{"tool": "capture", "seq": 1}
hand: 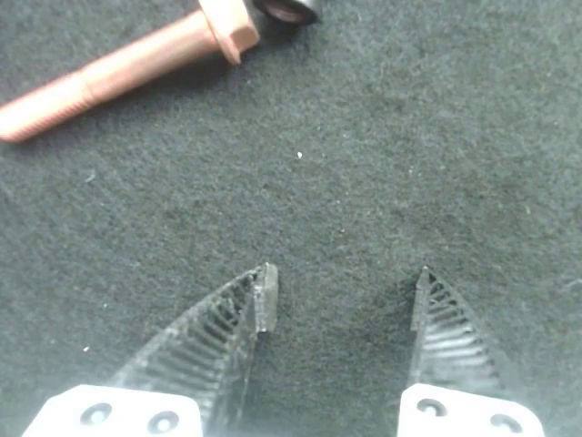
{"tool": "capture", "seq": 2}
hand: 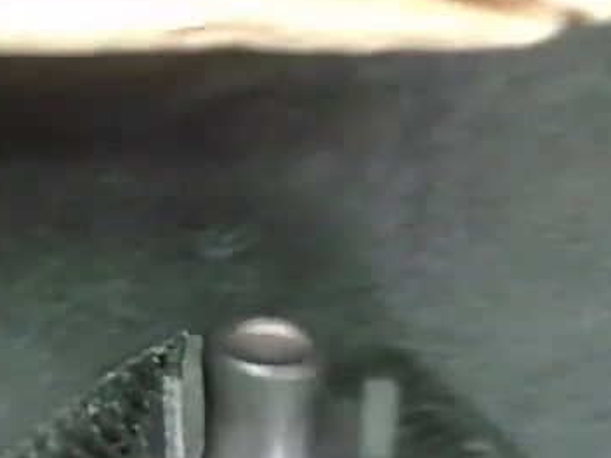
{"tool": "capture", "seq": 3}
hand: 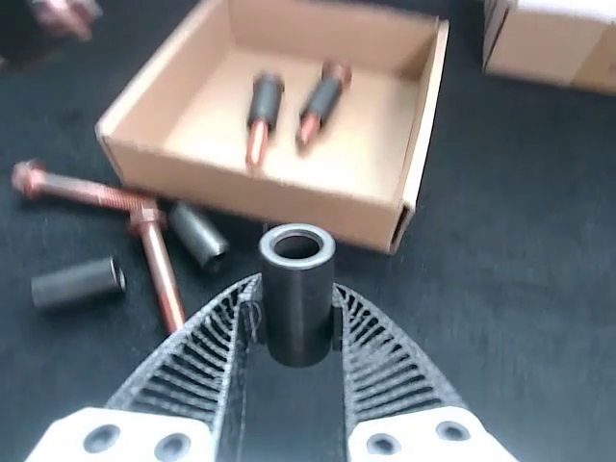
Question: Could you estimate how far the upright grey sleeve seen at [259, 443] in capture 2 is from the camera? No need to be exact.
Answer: 11 cm

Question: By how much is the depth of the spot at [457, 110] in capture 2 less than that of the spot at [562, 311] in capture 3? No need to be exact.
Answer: 10 cm

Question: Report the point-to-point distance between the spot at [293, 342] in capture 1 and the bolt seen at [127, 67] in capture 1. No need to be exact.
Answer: 9 cm

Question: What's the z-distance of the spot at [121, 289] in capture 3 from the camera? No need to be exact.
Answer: 21 cm

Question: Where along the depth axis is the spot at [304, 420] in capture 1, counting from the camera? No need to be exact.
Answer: 13 cm

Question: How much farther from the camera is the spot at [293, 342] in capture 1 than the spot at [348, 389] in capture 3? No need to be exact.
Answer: 3 cm

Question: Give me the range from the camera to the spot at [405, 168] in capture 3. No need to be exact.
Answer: 23 cm

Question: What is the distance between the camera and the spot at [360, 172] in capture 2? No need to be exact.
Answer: 11 cm

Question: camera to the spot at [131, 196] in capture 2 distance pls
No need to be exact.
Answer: 11 cm

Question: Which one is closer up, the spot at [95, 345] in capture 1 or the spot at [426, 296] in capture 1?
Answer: The spot at [426, 296] in capture 1

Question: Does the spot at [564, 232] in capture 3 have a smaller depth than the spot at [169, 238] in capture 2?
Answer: No

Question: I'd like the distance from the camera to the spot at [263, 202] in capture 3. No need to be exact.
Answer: 21 cm

